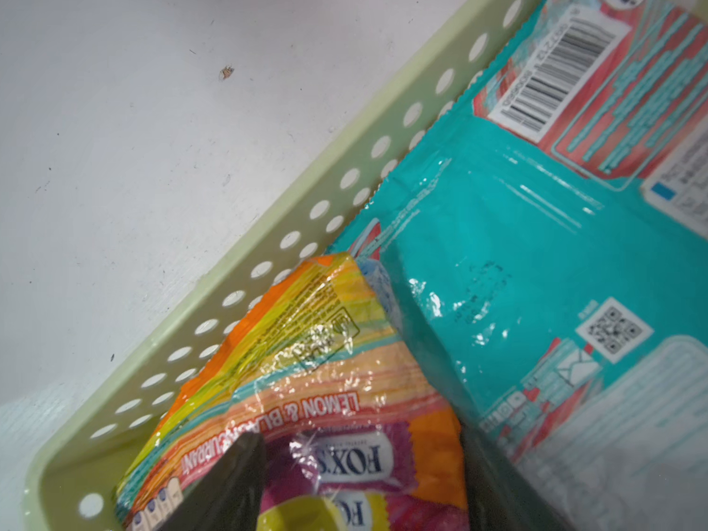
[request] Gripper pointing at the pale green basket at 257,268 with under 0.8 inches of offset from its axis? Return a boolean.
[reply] false
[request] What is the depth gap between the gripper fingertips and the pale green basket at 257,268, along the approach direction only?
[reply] Moving straight along its axis, the tool tip reaches the level of the pale green basket at 257,268 after 1.7 inches.
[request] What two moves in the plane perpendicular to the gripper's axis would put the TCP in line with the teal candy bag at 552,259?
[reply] The in-plane displacement from the gripper axis to the teal candy bag at 552,259 amounts to 2.4 inches right and 1.8 inches up.
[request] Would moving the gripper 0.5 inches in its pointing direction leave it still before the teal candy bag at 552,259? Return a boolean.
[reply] true
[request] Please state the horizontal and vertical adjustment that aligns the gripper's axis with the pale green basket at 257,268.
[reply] Aligning the claw with the pale green basket at 257,268 in gripper coordinates takes 1.4 inches left and 1.2 inches up.
